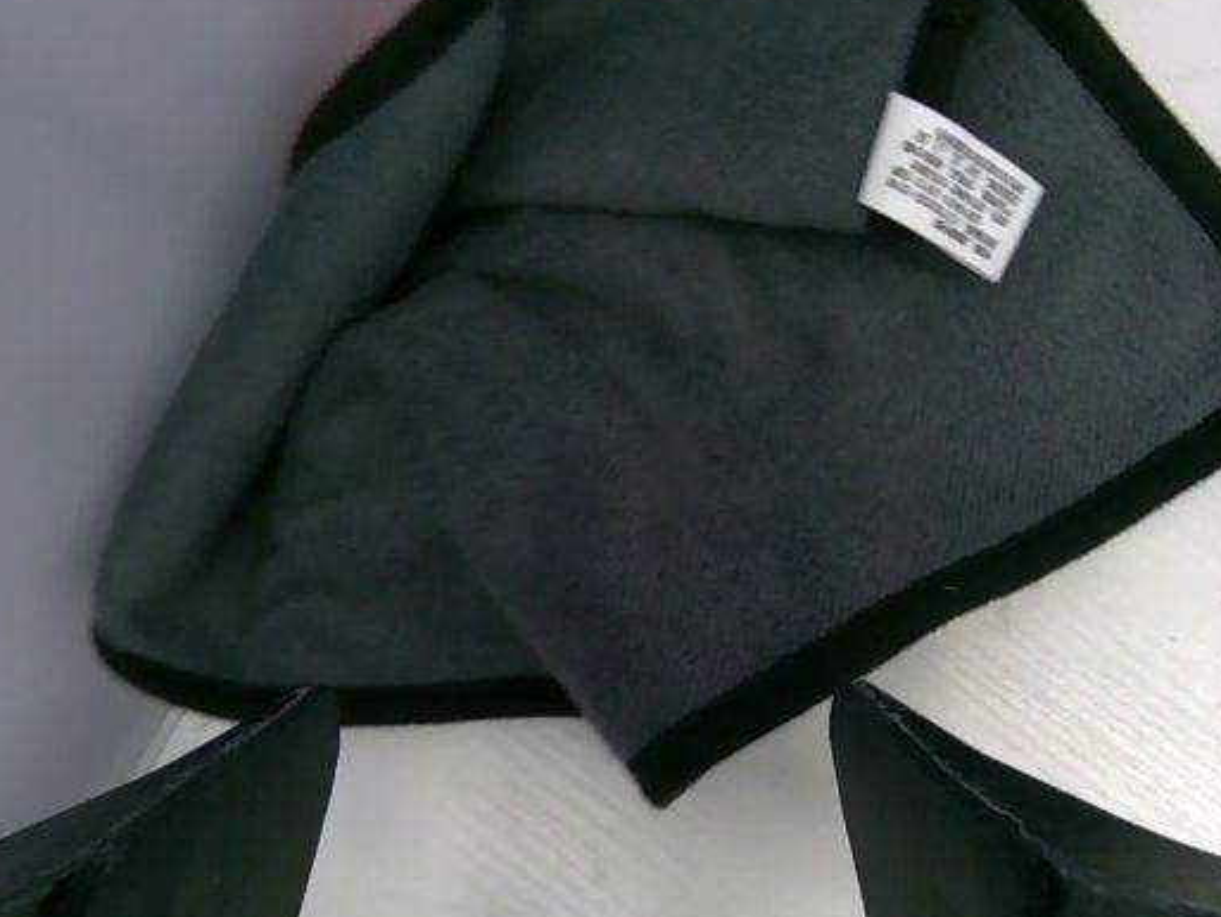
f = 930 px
Does the white tag near (x=949, y=184) surpass 3.1 cm in width? (yes/no)
No
For this image, determine the depth of the blackish cloth near (x=742, y=416). Report lengths in centimetres. Leave out the unit.
19.2
How much distance separates the camera from the white tag near (x=949, y=184)? Report lengths in centimetres. Leave out the unit.
17.1
From the image, estimate how long the white tag near (x=949, y=184) really is. Report lengths in centimetres. Leave out the unit.
3.4
